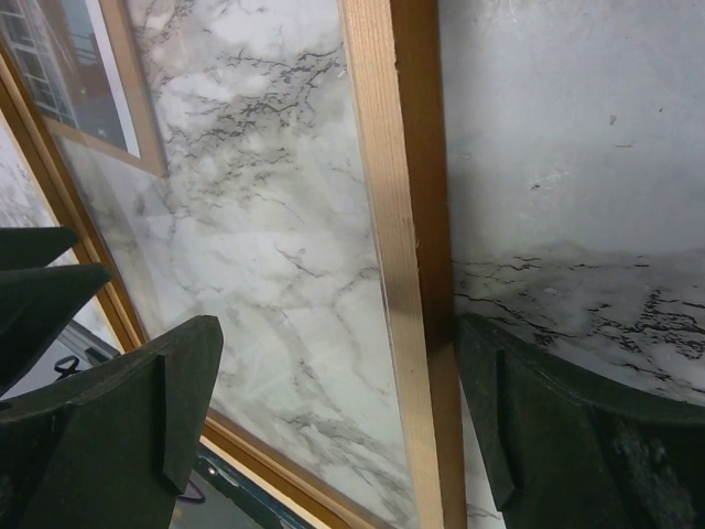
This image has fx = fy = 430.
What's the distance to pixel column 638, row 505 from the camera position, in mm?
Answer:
Along the camera's viewing axis, pixel column 638, row 505 is 60 millimetres out.
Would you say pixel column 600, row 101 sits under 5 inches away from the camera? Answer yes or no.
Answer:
yes
